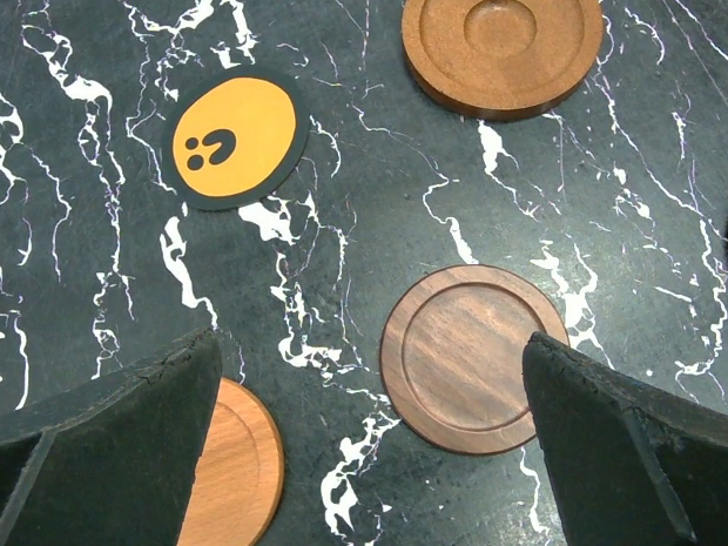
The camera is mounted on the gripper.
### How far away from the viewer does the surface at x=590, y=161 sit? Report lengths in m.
0.263

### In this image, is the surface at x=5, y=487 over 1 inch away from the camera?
yes

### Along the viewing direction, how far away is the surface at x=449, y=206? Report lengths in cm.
26.5

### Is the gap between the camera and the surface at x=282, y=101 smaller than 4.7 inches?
no

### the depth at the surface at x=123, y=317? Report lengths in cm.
26.6

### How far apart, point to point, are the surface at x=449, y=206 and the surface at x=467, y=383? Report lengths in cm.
9.1

